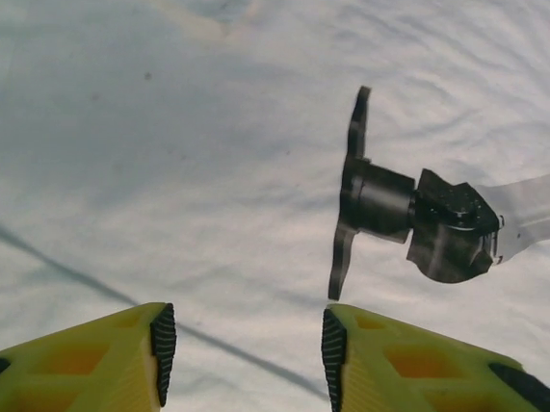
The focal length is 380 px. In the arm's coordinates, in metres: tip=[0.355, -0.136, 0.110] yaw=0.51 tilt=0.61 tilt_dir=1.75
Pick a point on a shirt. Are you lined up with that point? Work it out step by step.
Shirt: at (174, 147)
Spot straight below the gripper: (205, 273)
Error right in the picture ≈ -0.016 m
Error up in the picture ≈ 0.064 m
Picture right, in the arm's axes = (cos(yaw), sin(yaw)) = (cos(0.51), sin(0.51)) = (0.873, 0.488)
Picture up, in the arm's axes = (-sin(yaw), cos(yaw)) = (-0.488, 0.873)
Move = error right × picture right + error up × picture up = -0.016 × (0.873, 0.488) + 0.064 × (-0.488, 0.873) = (-0.045, 0.048) m
New position = tip + move = (0.355, -0.136) + (-0.045, 0.048) = (0.310, -0.088) m
Distance to move = √((-0.045)² + 0.048²) = 0.066 m
Lined up (within 0.02 m)? 0.066 ≥ 0.02, so no
